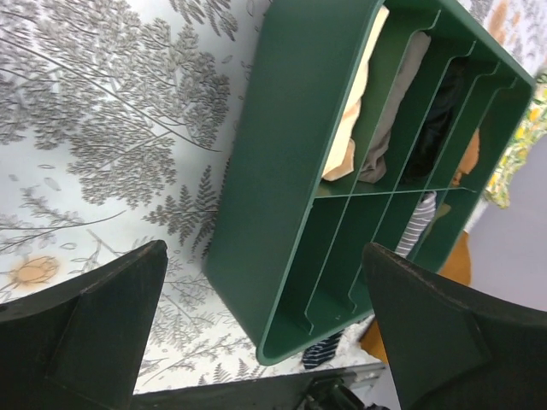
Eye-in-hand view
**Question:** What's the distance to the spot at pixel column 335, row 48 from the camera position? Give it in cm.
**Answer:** 15.1cm

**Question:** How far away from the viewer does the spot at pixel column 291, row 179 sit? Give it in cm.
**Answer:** 17.7cm

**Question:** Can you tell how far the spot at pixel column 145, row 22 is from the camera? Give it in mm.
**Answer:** 161mm

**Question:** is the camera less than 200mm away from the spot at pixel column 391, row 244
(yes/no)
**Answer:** no

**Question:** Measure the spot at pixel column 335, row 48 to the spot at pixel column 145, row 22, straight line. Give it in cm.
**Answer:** 9.2cm

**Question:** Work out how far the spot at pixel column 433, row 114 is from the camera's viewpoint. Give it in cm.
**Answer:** 25.8cm

